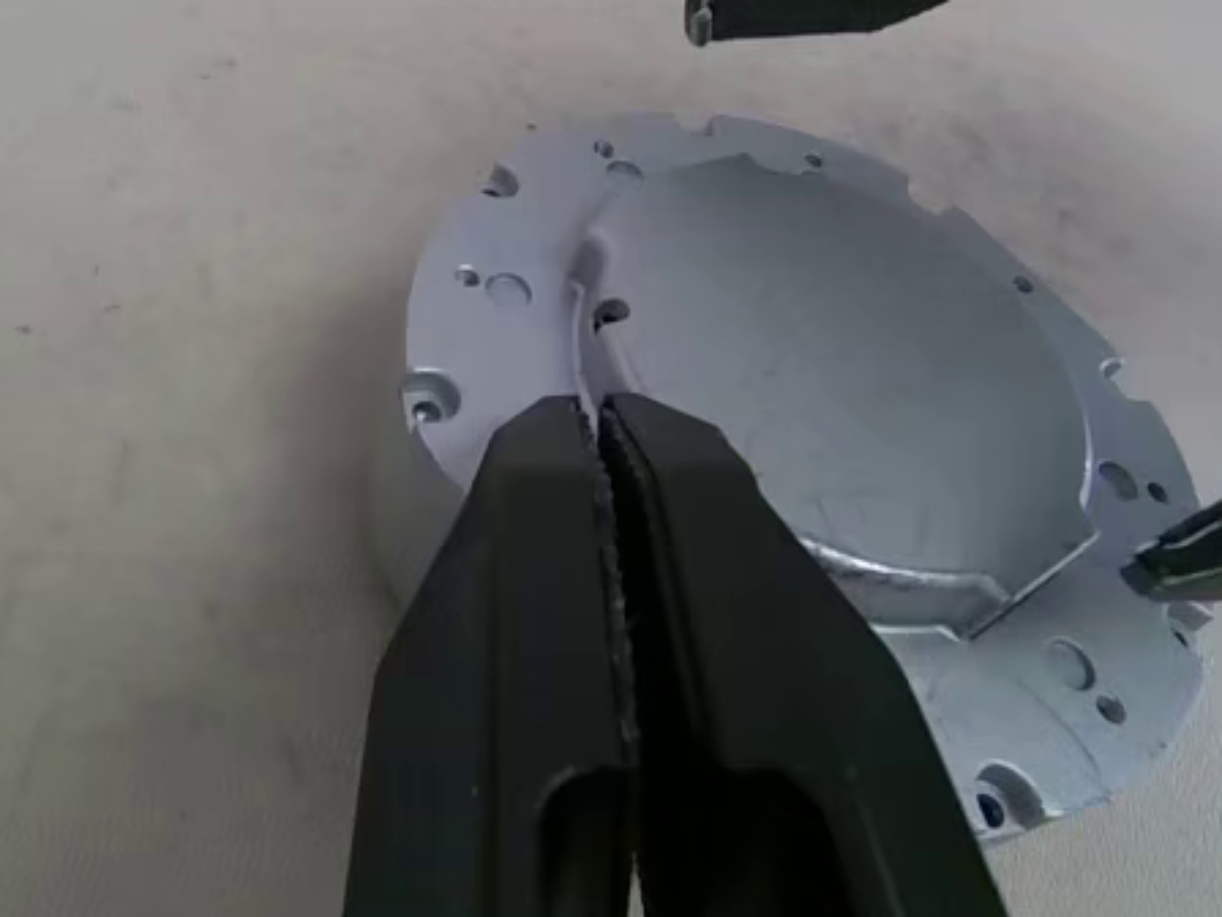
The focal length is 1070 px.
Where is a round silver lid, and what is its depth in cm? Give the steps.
Pixel: (841, 369)
Edge pixels: (470, 196), (1202, 677)
Size in pixels = √((1202 − 470)² + (677 − 196)²) = 876 px
Actual size ≈ 9.4 cm
Distance from the camera = focal length × actual size / size in pixels = 1070 × 9.4 / 876 = 11.5 cm
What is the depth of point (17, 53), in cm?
16.0
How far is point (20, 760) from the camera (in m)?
0.101
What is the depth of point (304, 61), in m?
0.179
